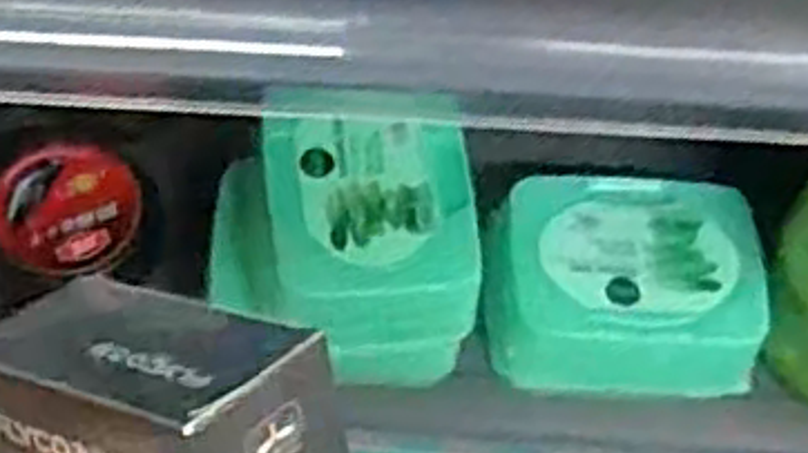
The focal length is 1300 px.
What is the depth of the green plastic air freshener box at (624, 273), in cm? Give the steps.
Edges: (483, 286), (768, 286)
Real span ~ 13.8 cm
Span in pixels = 768 - 483 = 285 px
Depth = focal length * real span / span in pixels = 1300 * 13.8 / 285 = 62.9 cm
